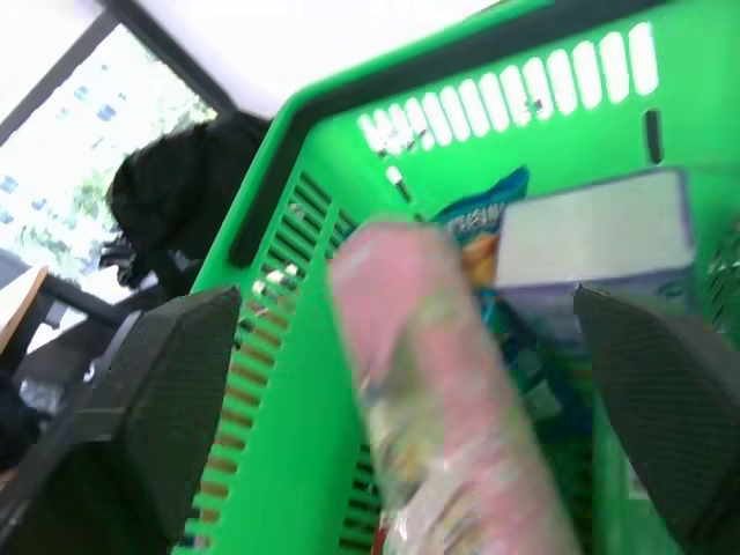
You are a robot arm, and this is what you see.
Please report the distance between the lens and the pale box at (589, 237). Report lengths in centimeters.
Roughly 20.0cm.
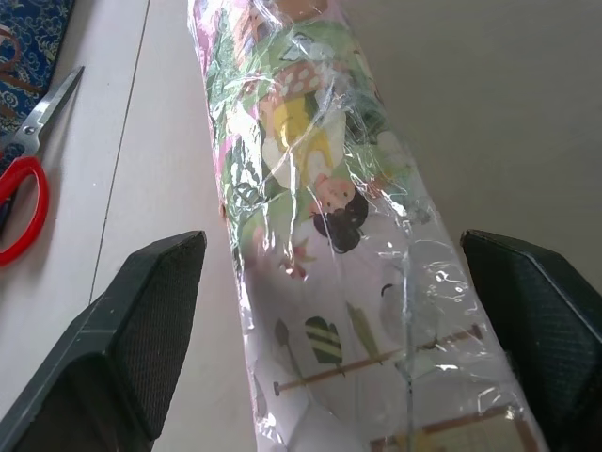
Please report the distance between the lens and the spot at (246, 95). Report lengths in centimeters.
Roughly 10.8cm.
